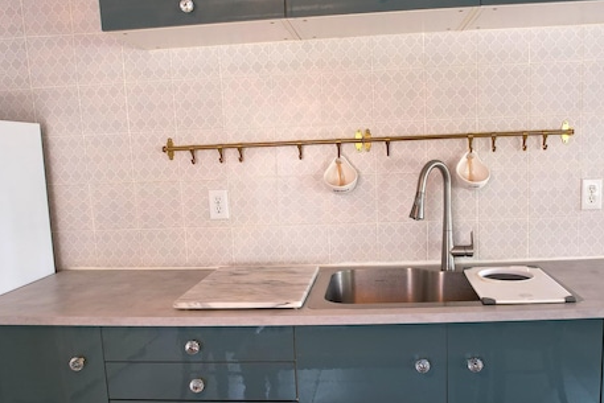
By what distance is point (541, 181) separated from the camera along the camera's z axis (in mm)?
1727

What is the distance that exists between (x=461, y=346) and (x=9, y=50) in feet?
6.59

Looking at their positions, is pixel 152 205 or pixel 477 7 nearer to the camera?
pixel 477 7

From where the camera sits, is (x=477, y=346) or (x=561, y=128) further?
(x=561, y=128)

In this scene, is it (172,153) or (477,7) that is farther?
(172,153)

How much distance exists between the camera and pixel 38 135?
6.40ft

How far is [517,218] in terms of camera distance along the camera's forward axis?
1.74 meters

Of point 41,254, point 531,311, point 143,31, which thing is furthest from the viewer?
point 41,254

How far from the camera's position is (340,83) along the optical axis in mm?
1789

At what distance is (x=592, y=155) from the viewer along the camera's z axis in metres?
1.70

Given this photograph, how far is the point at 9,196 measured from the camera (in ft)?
5.76

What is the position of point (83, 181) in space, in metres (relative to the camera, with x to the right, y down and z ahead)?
(-0.87, -0.08, 1.97)

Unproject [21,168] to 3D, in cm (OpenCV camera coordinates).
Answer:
(-103, -12, 183)

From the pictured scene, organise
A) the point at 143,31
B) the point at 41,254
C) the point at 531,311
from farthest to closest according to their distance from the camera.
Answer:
the point at 41,254, the point at 143,31, the point at 531,311

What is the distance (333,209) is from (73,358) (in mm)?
1003

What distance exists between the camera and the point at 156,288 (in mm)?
1661

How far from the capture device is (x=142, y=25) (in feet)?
5.12

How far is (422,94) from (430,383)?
1.03 metres

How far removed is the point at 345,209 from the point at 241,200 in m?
0.41

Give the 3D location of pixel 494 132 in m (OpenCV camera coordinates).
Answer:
(0.71, -0.25, 1.70)

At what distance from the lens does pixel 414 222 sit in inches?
70.4

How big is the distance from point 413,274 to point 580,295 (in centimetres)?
58

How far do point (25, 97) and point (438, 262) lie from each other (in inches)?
69.4
